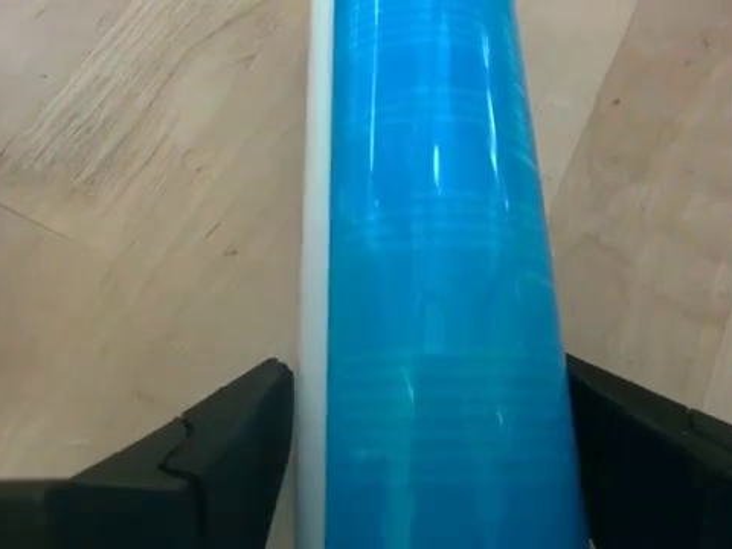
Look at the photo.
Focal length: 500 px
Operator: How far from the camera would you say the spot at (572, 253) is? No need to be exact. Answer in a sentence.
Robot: Looking through the camera, the spot at (572, 253) is about 0.12 metres away.
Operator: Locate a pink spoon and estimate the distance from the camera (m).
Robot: I can't tell, because I don't see any pink spoon.
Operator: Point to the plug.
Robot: I can't spot any plug.
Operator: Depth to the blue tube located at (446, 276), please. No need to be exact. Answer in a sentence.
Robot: Relative to the camera, the blue tube located at (446, 276) sits at a depth of 0.08 metres.
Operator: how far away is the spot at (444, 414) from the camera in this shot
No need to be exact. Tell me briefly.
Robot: The spot at (444, 414) sits 0.07 metres from the camera.
